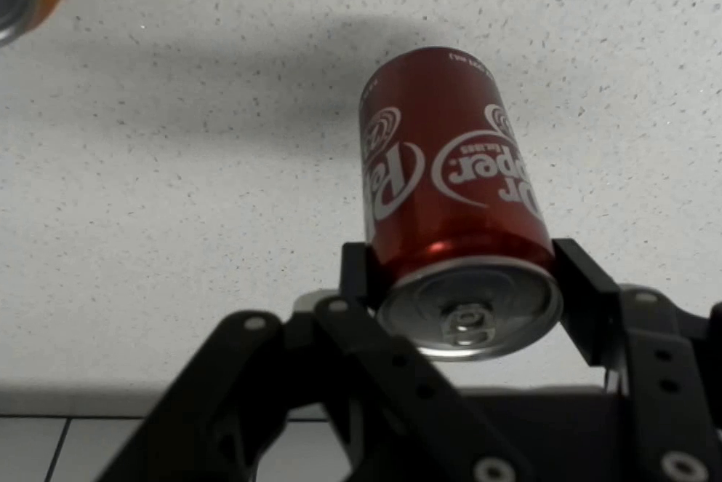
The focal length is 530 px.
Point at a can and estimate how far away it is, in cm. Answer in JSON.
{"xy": [459, 239], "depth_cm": 14.1}
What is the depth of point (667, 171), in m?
0.321
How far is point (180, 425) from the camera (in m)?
0.087
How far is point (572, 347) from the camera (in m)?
0.475
